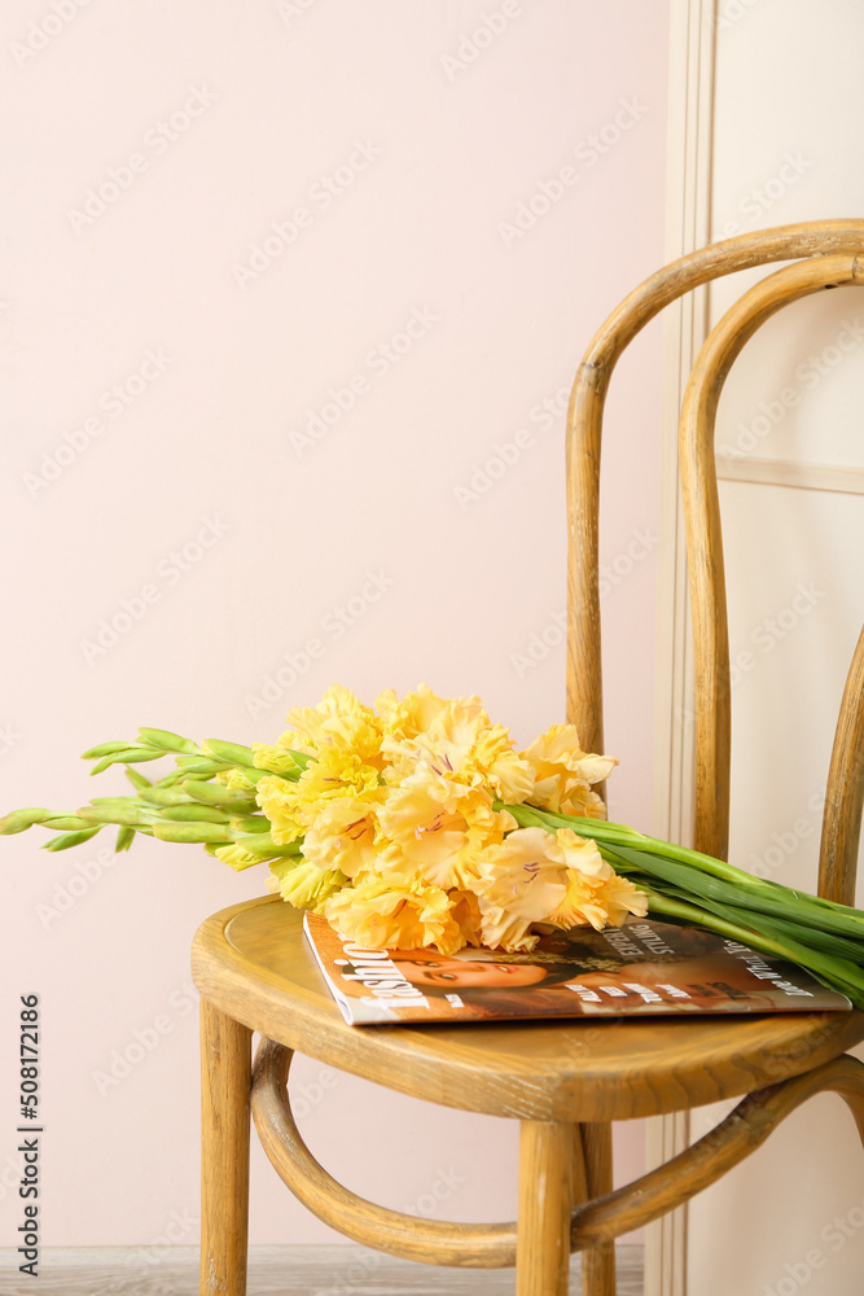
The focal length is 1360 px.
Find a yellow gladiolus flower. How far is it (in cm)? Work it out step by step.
Location: (548, 887)
Opposite edges: (474, 889), (641, 892)
Apparent size = √((641 - 474)² + (892 - 889)²) = 167 px
True size ≈ 9.1 cm
Depth = focal length · true size / apparent size = 1360 · 9.1 / 167 = 74.1 cm
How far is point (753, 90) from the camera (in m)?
1.052
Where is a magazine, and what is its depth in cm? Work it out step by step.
Location: (568, 976)
Opposite edges: (323, 972), (847, 999)
Apparent size = √((847 - 323)² + (999 - 972)²) = 525 px
True size ≈ 28.7 cm
Depth = focal length · true size / apparent size = 1360 · 28.7 / 525 = 74.3 cm
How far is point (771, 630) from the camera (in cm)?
106.5
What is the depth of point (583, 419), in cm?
102.4
